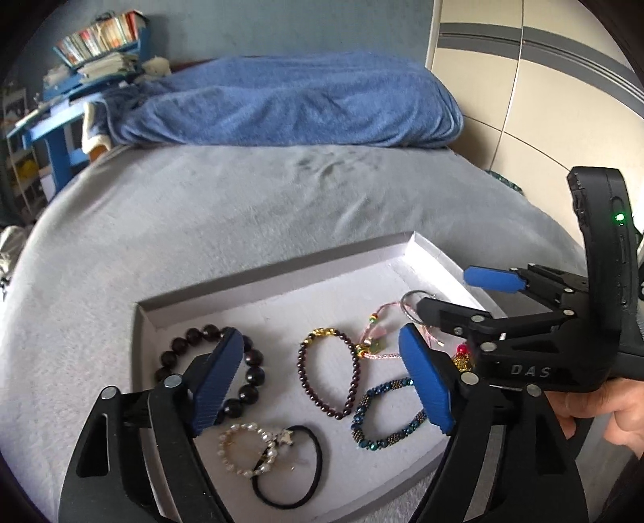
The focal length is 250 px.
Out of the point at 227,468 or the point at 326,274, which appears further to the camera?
the point at 326,274

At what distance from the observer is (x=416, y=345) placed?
0.09 m

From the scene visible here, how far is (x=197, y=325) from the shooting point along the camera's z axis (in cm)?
19.0

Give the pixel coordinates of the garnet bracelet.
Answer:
(328, 374)

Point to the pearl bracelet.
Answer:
(245, 447)

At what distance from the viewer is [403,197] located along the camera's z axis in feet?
1.43

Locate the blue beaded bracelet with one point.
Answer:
(386, 414)

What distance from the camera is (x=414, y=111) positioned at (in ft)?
2.27

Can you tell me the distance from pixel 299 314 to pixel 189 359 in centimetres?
10.2

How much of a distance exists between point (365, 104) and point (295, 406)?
88.4 cm

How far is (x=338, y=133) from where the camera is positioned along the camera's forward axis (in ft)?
2.36

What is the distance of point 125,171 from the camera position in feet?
1.47

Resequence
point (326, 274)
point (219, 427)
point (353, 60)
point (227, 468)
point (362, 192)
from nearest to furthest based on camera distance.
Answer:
1. point (227, 468)
2. point (219, 427)
3. point (326, 274)
4. point (362, 192)
5. point (353, 60)

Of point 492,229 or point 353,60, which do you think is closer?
point 492,229

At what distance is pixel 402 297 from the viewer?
24.0 cm

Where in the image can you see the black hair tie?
(305, 466)

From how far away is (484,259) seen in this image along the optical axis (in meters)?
0.32

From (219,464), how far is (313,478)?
0.06 meters

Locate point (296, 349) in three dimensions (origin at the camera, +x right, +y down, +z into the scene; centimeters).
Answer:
(-2.1, 6.6, 18.9)

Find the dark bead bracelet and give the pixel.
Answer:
[201, 342]

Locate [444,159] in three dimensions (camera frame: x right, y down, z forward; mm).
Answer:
(436, -379, 745)

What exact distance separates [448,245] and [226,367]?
1.116ft
